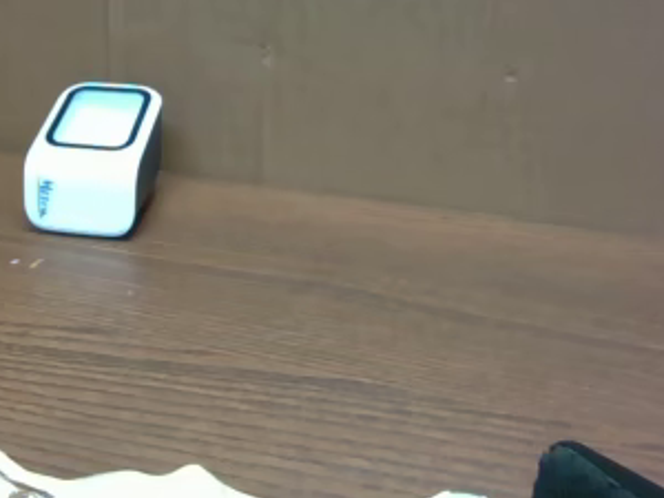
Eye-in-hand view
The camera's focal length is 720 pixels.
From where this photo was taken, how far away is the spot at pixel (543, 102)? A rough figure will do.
0.58 m or so.

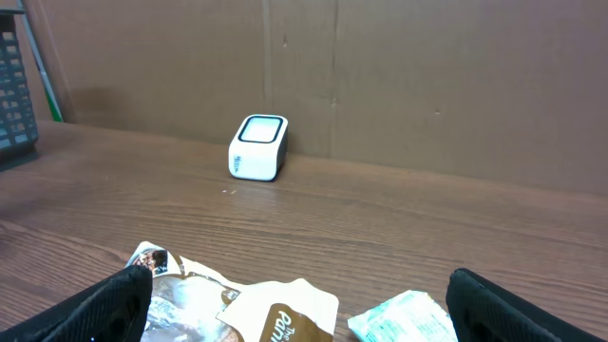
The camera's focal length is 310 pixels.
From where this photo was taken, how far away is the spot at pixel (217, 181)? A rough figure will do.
0.55 m or so.

